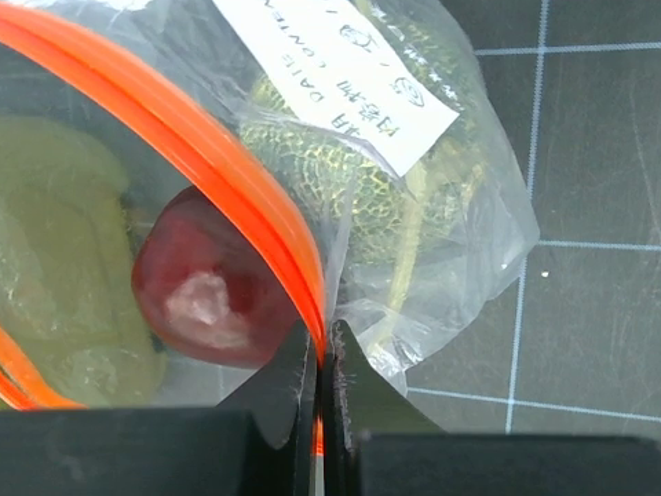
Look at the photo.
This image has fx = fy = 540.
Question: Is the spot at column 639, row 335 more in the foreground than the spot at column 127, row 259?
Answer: no

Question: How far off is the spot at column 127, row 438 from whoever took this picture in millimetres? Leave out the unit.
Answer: 33

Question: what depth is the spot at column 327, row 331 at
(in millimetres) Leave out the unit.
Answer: 129

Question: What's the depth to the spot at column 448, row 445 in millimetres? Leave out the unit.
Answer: 33

